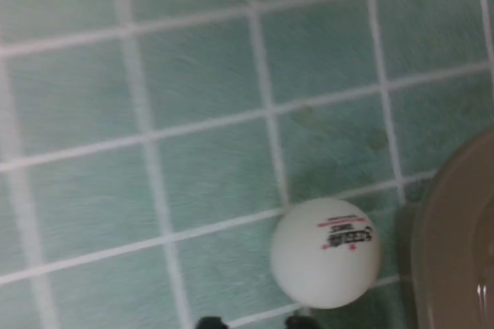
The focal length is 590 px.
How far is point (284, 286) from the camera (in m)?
0.216
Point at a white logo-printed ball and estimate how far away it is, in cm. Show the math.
Location: (325, 243)
Edge pixels: (271, 253), (381, 253)
Size in pixels = 381 − 271 = 110 px
Actual size ≈ 4.0 cm
Depth = focal length × actual size / size in pixels = 590 × 4.0 / 110 = 21.5 cm
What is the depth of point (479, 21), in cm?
25.1
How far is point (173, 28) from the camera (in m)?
0.232
